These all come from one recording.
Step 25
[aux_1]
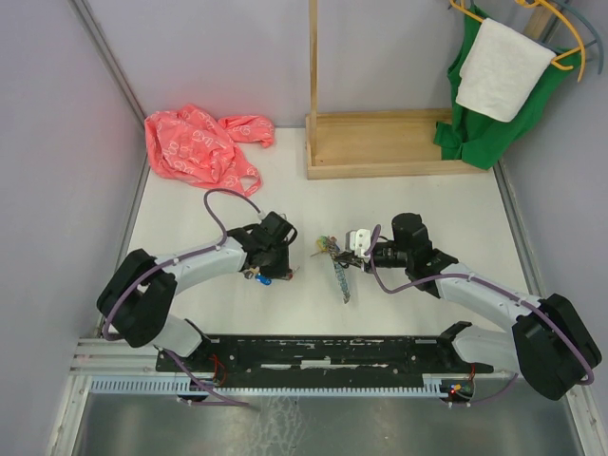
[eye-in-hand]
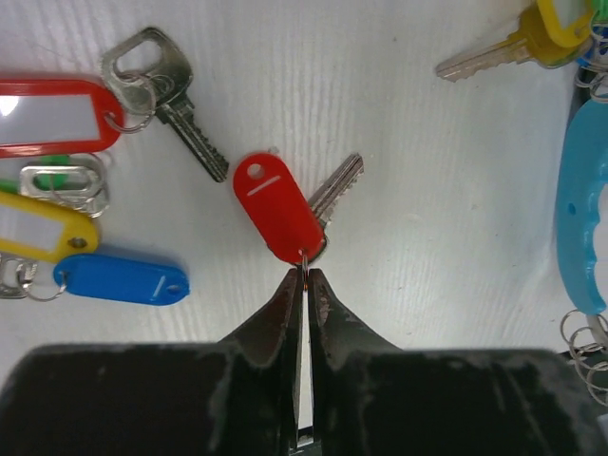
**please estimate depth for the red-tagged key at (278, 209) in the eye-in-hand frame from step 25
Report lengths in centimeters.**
Looks like 14.3 cm.

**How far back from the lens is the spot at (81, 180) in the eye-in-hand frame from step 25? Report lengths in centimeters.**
I'd estimate 12.0 cm.

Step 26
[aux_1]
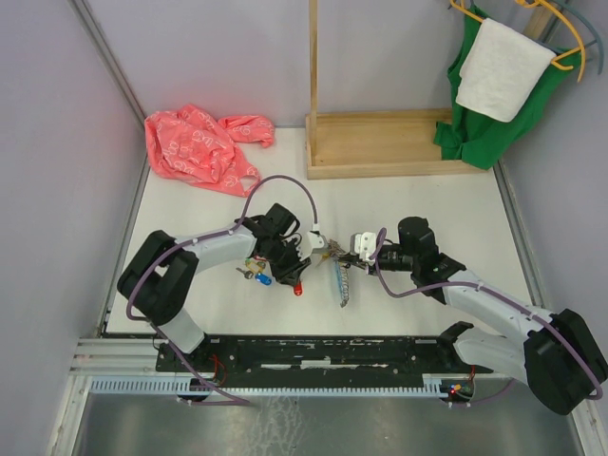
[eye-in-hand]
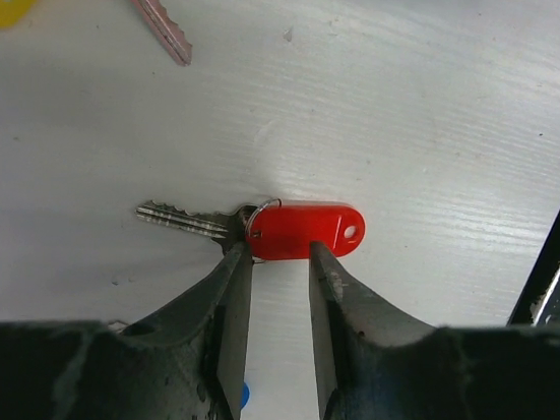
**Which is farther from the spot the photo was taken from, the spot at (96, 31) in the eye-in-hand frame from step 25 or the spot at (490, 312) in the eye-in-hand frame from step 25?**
The spot at (490, 312) in the eye-in-hand frame from step 25 is further.

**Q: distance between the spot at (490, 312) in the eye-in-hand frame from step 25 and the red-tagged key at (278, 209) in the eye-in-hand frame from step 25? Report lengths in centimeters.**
The distance is about 16.6 cm.

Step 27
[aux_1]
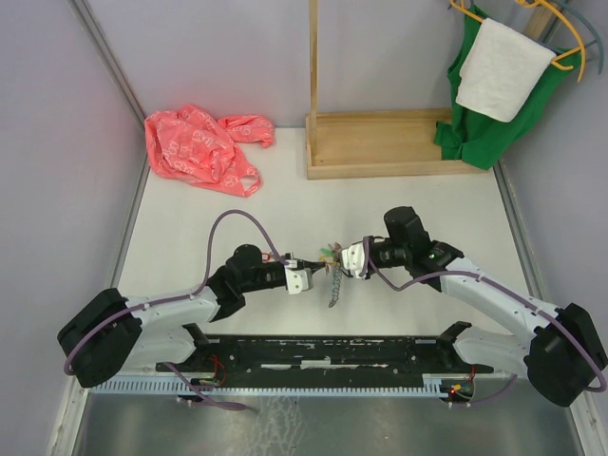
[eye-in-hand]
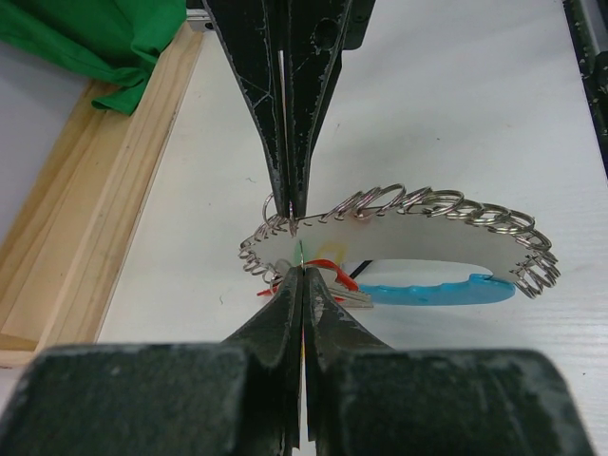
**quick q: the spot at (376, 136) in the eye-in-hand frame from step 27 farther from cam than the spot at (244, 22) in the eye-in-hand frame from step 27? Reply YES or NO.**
YES

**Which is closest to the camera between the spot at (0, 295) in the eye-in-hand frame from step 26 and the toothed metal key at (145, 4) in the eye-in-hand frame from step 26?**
Closer: the toothed metal key at (145, 4) in the eye-in-hand frame from step 26

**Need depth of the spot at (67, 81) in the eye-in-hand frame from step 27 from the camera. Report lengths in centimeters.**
Roughly 66.6 cm.

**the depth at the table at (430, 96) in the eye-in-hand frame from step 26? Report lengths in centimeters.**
Maybe 15.0 cm.

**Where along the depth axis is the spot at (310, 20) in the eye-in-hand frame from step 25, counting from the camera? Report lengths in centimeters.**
The depth is 11.8 cm.

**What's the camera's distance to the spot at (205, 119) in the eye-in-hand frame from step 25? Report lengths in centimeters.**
Somewhere near 12.4 cm.

